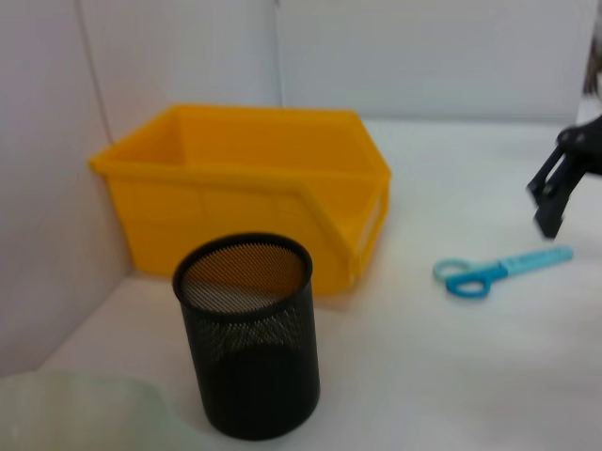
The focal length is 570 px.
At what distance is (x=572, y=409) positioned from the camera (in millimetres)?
357

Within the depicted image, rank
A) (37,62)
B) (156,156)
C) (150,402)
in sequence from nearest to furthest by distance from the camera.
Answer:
(150,402) → (37,62) → (156,156)

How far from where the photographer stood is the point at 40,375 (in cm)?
34.8

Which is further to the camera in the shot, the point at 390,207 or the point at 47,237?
the point at 390,207

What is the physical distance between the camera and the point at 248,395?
33.6cm

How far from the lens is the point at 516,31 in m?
0.715

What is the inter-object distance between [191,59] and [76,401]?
0.380 m

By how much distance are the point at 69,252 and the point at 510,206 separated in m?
0.410

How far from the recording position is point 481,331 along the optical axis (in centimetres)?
42.3

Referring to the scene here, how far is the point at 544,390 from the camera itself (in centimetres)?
37.2

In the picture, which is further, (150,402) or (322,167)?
(322,167)

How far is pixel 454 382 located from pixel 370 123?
484 mm

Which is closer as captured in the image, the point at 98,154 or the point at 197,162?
the point at 98,154

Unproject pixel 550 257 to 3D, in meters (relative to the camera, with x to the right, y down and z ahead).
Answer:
(0.215, 0.025, 0.485)

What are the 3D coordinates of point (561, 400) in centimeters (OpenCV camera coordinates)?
(16.7, 10.9, 36.4)

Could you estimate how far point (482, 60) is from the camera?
2.443 feet

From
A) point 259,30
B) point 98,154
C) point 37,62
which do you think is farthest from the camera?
point 259,30

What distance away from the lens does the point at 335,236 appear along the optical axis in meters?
0.417

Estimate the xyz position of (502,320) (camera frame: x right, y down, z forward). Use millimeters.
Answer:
(155, 70, 431)

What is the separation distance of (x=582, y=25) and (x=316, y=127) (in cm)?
39.6

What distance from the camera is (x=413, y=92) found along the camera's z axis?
0.795 meters

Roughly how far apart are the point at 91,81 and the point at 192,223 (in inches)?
5.34

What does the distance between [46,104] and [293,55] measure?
1.570 feet
